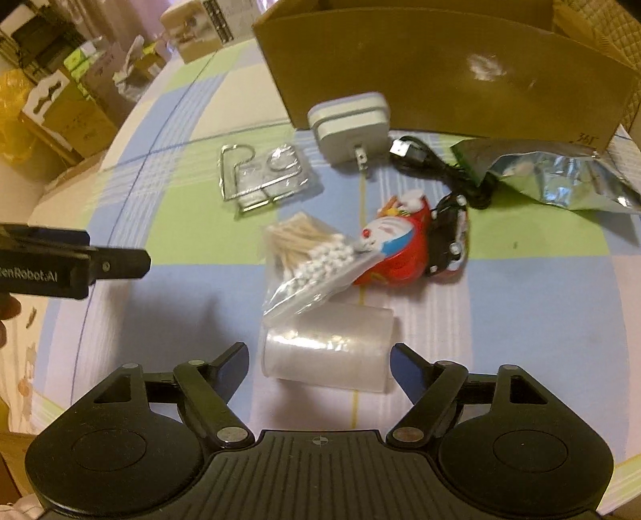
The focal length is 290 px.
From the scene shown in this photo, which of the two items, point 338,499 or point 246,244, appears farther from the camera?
point 246,244

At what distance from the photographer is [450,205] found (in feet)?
0.609

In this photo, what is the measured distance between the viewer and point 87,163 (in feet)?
3.055

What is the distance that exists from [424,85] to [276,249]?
180mm

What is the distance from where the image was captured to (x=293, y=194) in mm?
252

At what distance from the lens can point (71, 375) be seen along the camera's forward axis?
0.756ft

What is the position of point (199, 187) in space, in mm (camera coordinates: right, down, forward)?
(-125, -92, 284)

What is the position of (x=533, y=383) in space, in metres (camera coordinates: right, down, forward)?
(0.064, 0.032, 0.069)

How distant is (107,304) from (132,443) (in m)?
0.273

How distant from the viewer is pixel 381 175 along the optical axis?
241 mm

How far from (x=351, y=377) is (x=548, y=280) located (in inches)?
6.32

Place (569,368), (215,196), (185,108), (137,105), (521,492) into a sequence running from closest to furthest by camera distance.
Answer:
(521,492) → (569,368) → (215,196) → (185,108) → (137,105)

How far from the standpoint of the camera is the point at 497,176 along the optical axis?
174mm

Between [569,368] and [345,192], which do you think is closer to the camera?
[569,368]

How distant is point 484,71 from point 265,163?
0.698ft

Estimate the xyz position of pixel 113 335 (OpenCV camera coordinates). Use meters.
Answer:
(-0.200, 0.057, 0.236)

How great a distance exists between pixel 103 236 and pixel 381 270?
33.0 centimetres

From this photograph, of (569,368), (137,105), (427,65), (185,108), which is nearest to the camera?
(569,368)

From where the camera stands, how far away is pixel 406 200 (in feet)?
0.588

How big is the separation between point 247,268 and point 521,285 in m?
0.206

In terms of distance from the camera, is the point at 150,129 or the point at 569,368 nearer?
the point at 569,368

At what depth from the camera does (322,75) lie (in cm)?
21.2

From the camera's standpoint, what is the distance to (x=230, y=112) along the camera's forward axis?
1.080 ft
